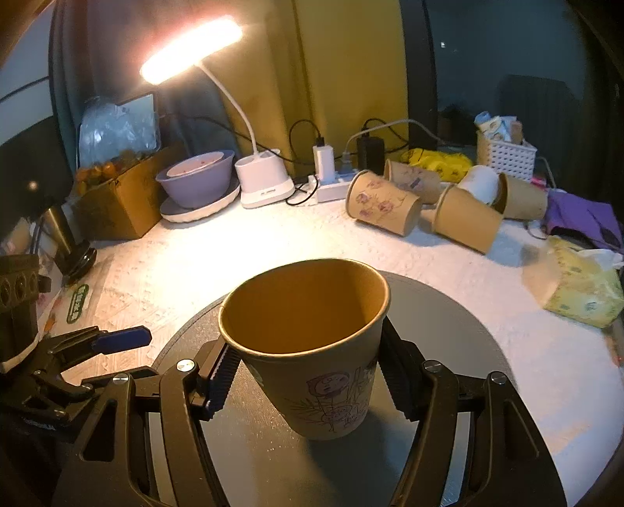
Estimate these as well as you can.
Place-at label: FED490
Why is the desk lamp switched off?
The desk lamp is actually switched on and glowing brightly.

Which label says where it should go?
It should go at label FED490.

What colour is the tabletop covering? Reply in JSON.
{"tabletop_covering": "white"}

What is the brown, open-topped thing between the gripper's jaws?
It is a paper cup with a printed design.

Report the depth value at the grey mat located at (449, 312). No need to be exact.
19 centimeters.

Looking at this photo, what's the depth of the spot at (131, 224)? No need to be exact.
36 centimeters.

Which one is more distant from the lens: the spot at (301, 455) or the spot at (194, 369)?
The spot at (301, 455).

